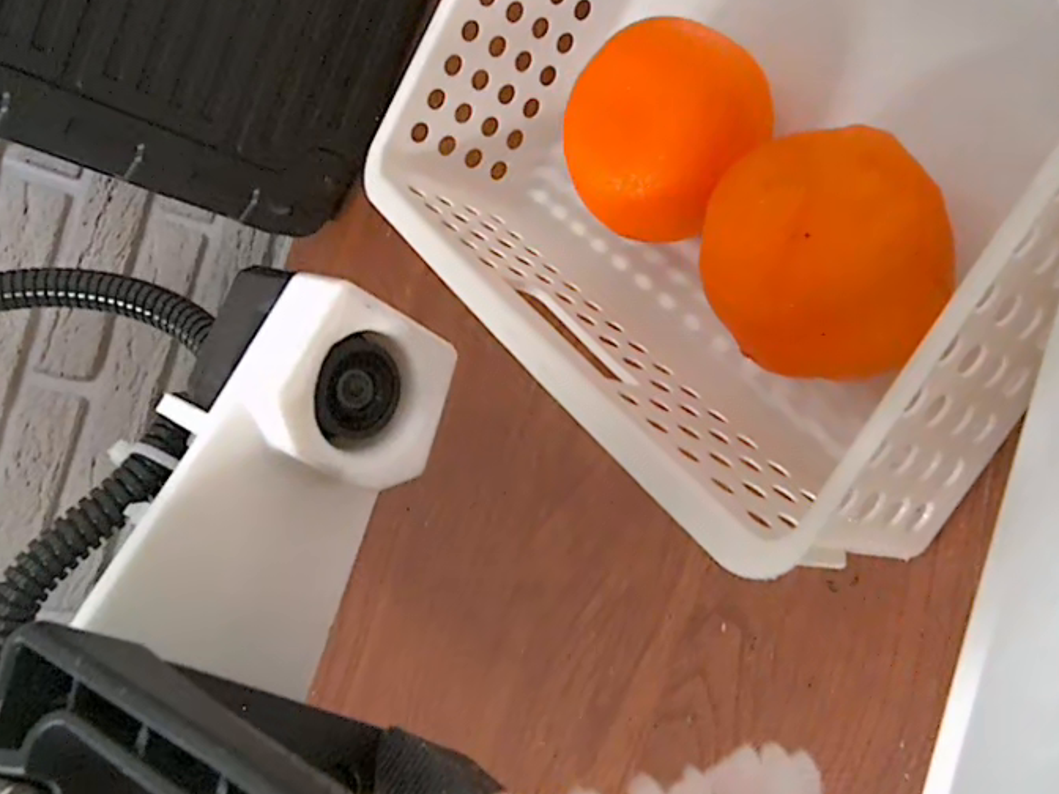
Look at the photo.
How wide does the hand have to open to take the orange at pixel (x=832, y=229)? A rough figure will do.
7 cm, roughly.
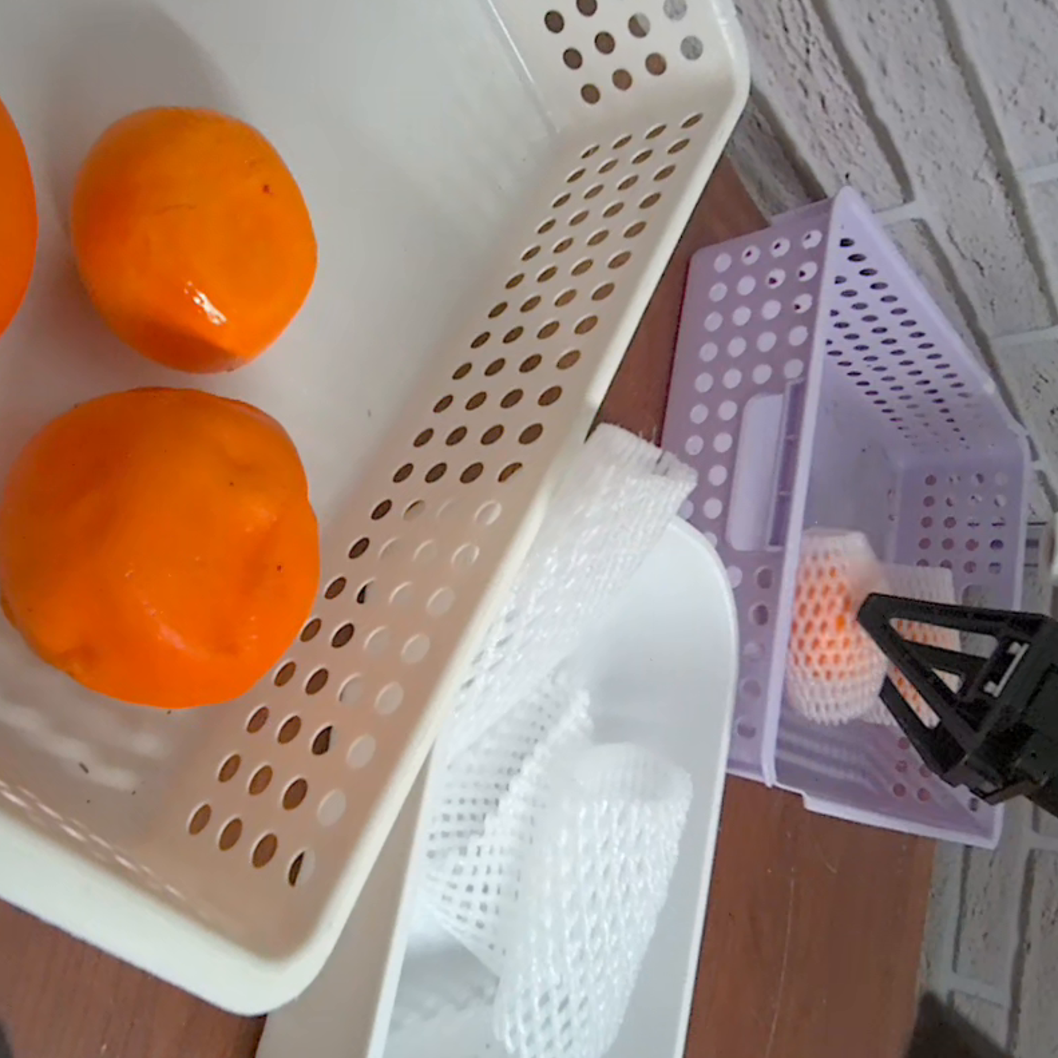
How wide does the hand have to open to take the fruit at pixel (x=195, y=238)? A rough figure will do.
6 cm, roughly.
